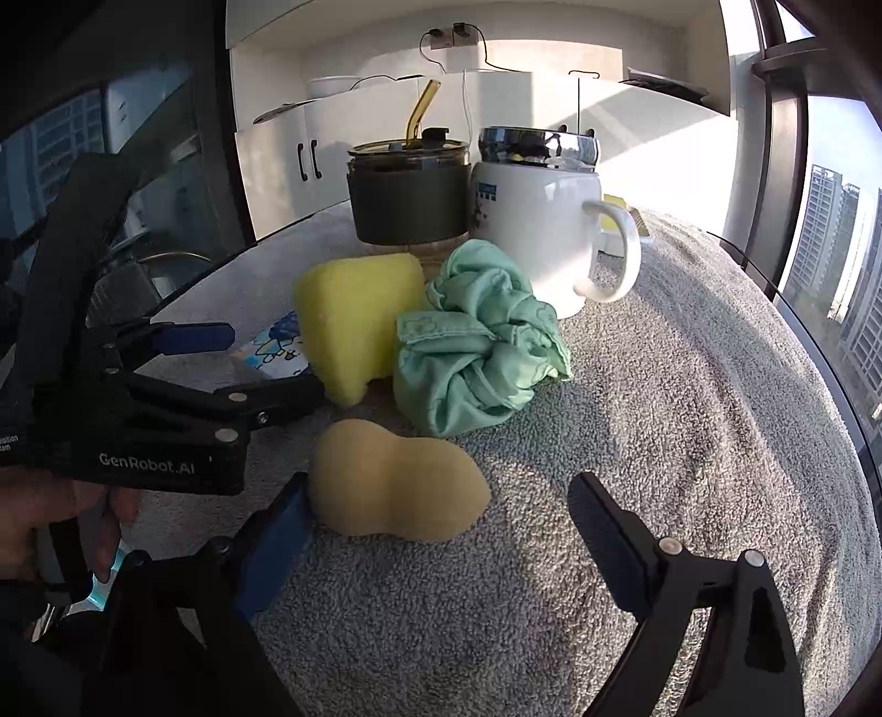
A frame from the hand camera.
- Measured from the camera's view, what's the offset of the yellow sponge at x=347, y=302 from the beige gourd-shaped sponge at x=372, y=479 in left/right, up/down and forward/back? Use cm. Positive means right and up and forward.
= -1.7, 6.0, 3.3
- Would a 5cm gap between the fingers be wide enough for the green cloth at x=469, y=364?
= Nope
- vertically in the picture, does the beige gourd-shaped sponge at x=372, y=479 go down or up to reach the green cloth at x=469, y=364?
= up
